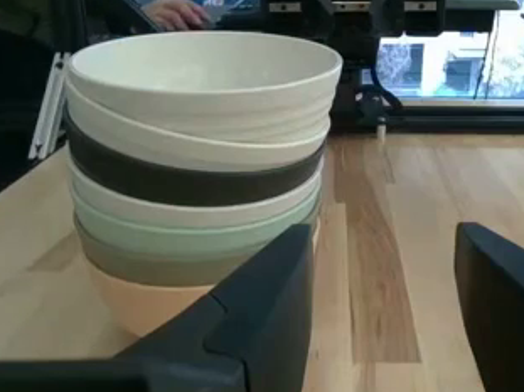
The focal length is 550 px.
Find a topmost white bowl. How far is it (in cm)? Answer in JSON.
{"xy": [218, 69], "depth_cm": 35.8}
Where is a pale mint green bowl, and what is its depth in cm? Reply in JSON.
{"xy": [177, 244], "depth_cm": 27.9}
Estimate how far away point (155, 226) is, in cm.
27.6
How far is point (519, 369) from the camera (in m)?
0.077
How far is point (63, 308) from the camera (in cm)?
39.3
